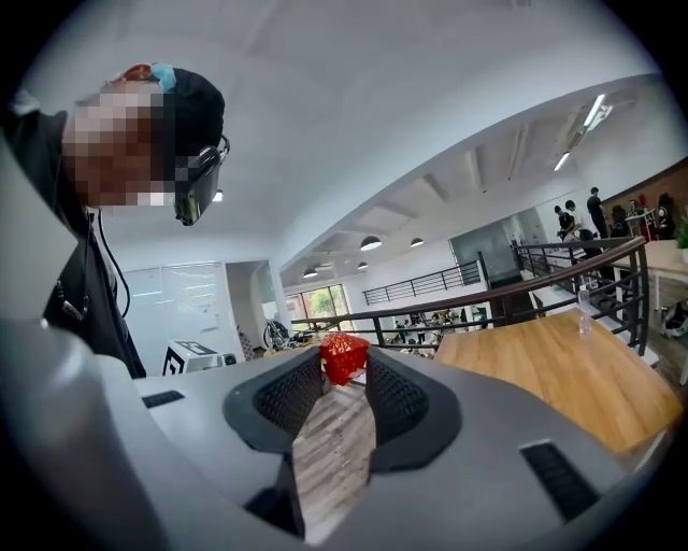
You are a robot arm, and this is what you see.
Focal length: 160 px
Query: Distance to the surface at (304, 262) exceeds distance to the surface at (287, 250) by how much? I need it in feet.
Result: 11.7
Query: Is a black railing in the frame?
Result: yes
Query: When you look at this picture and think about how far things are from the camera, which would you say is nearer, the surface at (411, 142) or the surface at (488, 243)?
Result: surface at (411, 142)
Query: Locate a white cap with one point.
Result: not visible
